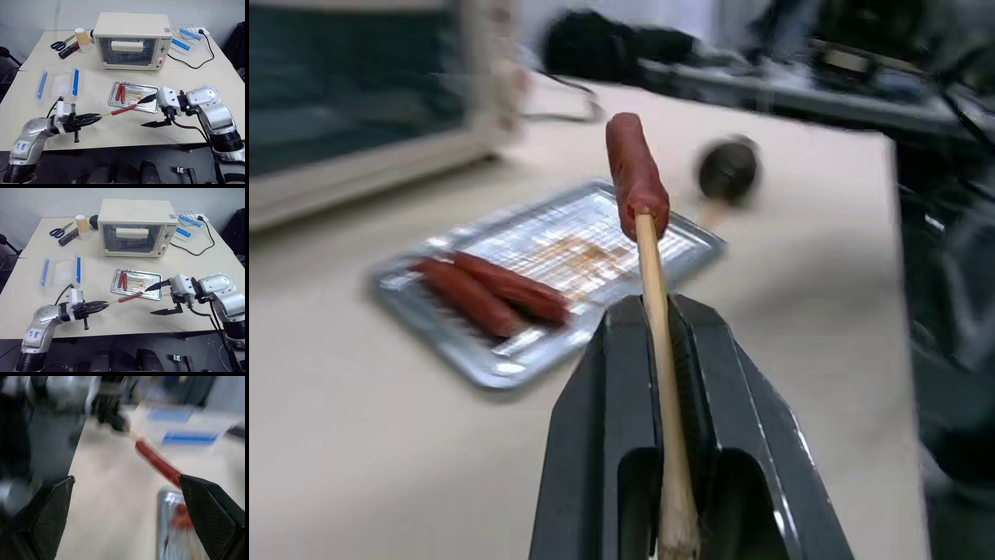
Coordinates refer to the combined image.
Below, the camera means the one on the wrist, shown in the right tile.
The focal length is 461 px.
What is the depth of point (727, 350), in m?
0.07
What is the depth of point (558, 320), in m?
0.26
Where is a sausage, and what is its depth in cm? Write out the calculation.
Location: (635, 175)
Endpoints: (613, 181), (658, 171)
Size in the image = sqrt((658 - 613)^2 + (181 - 171)^2) = 46 px
Actual size: about 1.5 cm
Distance = focal length * actual size / size in the image = 461 * 1.5 / 46 = 15.0 cm
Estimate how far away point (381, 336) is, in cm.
24.6
